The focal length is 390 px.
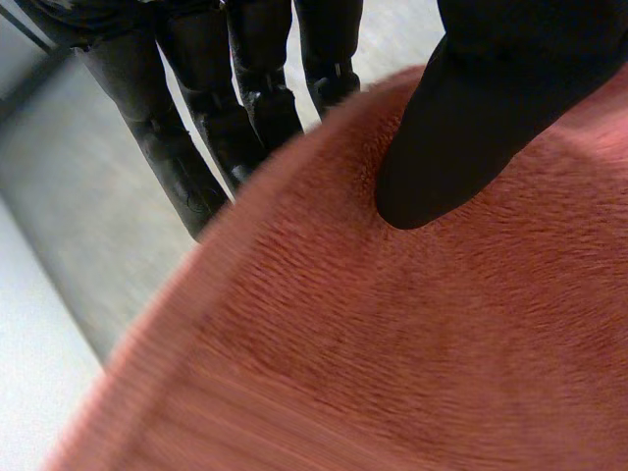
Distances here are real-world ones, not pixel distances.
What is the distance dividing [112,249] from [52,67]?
59.2 cm

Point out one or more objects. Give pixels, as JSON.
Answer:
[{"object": "orange towel", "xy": [392, 343]}]

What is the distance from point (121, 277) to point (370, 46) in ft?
2.38

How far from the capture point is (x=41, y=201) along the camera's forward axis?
0.96 metres

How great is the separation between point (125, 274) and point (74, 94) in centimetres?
53.3

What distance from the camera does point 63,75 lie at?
103.9 centimetres

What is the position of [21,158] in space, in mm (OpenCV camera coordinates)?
(-780, -214, 1013)

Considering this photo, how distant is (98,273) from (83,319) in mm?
106

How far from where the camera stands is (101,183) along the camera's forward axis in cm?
92.6

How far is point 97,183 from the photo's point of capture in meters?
0.93

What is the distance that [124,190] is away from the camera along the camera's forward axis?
90.3 cm

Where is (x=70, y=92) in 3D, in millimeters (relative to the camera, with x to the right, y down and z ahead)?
(-653, -390, 1018)

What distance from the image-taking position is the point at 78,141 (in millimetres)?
972

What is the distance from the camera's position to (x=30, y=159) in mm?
1004

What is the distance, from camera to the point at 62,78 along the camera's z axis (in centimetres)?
103.7
